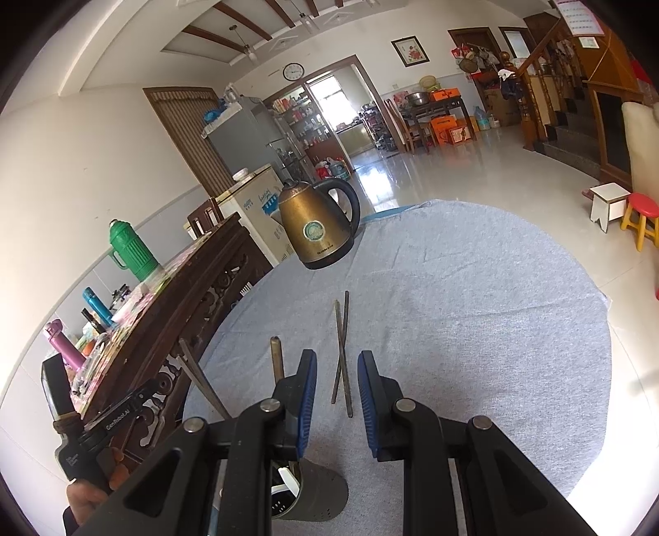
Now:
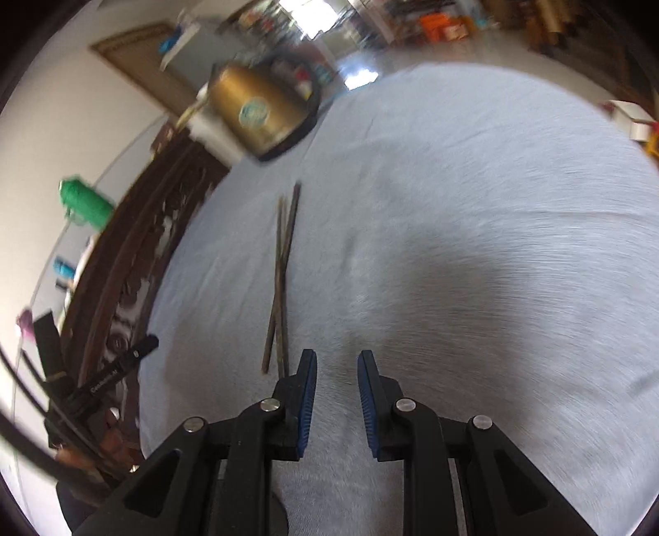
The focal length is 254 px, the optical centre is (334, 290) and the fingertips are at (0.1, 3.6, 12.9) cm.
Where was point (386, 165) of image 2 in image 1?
[407, 288]
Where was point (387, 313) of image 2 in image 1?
[409, 369]
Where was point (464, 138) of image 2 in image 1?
[455, 270]
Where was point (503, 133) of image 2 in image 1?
[478, 266]
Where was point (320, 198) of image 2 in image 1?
[364, 306]
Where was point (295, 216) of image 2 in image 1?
[348, 315]
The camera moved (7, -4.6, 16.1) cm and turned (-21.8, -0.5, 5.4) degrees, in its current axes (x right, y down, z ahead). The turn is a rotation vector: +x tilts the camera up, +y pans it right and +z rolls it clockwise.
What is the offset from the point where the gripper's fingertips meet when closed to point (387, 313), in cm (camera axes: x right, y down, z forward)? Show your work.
In image 1: (409, 369)
Lens distortion: too large to triangulate
Depth ≈ 17.4 cm
Right of the camera = (x - centre x) · depth / focal length = (387 - 334) · 17.4 / 254 = 3.6 cm
Down from the camera = (y - centre y) · depth / focal length = (313 - 290) · 17.4 / 254 = 1.6 cm
From the fingertips = (right, down, depth) - fingertips = (3.6, 1.6, 17.4) - (0.1, 3.6, 12.9) = (3.5, -2.0, 4.5) cm
If I closed now, would that point be between the fingertips? no
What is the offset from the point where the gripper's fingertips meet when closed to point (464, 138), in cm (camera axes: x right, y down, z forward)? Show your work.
In image 1: (455, 270)
Lens distortion: too large to triangulate
Depth ≈ 20.5 cm
Right of the camera ≈ 13.6 cm
Down from the camera ≈ -15.9 cm
From the fingertips = (right, down, depth) - fingertips = (13.6, -15.9, 20.5) - (0.1, 3.6, 12.9) = (13.5, -19.5, 7.6) cm
If I closed now, would that point be between the fingertips? no
